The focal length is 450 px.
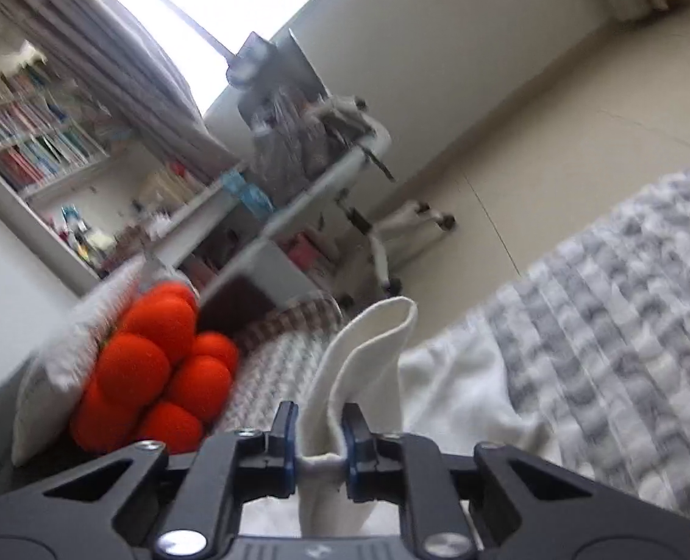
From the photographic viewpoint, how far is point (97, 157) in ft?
5.871

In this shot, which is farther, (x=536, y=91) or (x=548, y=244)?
(x=536, y=91)

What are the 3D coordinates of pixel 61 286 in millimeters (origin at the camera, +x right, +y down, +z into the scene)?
(-1001, 11, 1388)

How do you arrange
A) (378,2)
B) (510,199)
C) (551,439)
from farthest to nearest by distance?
1. (378,2)
2. (510,199)
3. (551,439)

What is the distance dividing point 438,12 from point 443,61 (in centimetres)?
24.4

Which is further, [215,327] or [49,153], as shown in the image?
[49,153]

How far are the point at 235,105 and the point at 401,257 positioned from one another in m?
1.168

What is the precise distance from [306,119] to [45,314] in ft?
3.696

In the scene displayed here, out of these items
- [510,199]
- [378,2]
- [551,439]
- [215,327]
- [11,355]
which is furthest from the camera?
[378,2]

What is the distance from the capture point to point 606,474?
0.176 metres

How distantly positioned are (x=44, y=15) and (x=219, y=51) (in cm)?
101.7

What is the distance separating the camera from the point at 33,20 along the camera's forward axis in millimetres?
1701

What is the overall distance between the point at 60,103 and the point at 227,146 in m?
0.901

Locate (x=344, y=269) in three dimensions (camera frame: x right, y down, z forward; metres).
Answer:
(-0.001, -0.047, 2.120)

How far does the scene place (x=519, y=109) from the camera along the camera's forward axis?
1.987 metres

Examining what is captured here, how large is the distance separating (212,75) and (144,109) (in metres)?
0.391

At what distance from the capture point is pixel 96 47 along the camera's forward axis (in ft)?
5.955

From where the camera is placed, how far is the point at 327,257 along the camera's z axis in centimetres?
223.2

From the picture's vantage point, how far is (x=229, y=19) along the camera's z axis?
77.41 inches

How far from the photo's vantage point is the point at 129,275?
33.49 inches

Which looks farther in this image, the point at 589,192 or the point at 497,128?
the point at 497,128

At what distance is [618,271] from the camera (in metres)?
0.272

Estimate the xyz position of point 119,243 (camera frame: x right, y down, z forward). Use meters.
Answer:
(-0.750, -0.129, 1.387)
